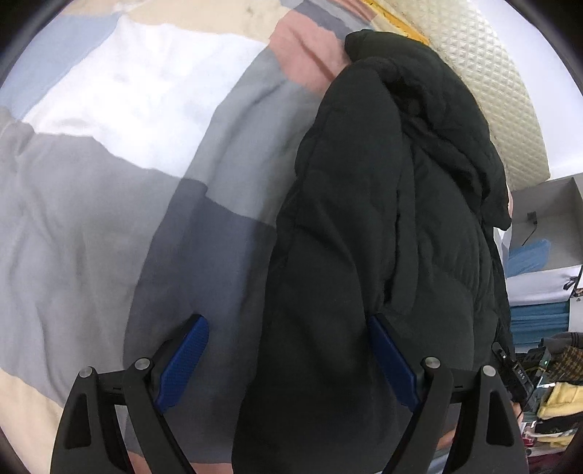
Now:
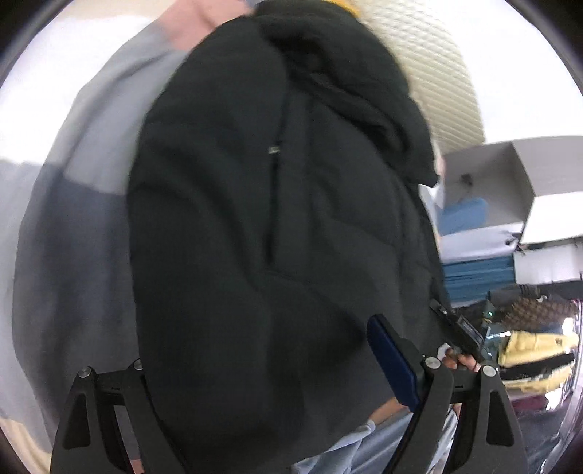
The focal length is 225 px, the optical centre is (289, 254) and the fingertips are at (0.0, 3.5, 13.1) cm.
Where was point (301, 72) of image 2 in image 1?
[404, 116]
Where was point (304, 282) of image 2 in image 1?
[407, 320]
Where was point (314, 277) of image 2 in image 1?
[415, 316]
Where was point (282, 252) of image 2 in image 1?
[397, 295]
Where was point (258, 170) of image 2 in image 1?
[388, 221]
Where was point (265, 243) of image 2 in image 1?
[386, 286]
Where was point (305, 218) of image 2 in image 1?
[415, 264]
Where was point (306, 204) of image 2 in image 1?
[416, 250]
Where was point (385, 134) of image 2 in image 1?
[470, 180]
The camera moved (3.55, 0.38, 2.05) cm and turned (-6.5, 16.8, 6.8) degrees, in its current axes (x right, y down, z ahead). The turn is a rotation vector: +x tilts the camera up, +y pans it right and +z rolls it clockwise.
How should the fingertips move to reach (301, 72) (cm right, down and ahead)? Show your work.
In image 1: (404, 116)
Lens distortion: too large to triangulate
Estimated depth ≈ 18.1 cm
Right of the camera ≈ 1.4 cm
Down from the camera ≈ -19.5 cm
Offset = (right, down, depth) - fingertips = (1.4, -19.5, 18.1) - (0.0, 3.5, 13.1) = (1.4, -23.0, 5.0) cm
Between the fingers? no
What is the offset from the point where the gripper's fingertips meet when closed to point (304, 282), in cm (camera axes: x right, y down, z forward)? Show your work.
In image 1: (407, 320)
Lens distortion: too large to triangulate
Estimated depth ≈ 11.9 cm
Right of the camera = (x - centre x) * depth / focal length = (304 - 289) * 11.9 / 225 = 0.8 cm
Down from the camera = (y - centre y) * depth / focal length = (282 - 254) * 11.9 / 225 = 1.5 cm
Offset = (right, down, depth) - fingertips = (0.8, 1.5, 11.9) - (0.0, 3.5, 13.1) = (0.8, -2.0, -1.2) cm
Between the fingers? no
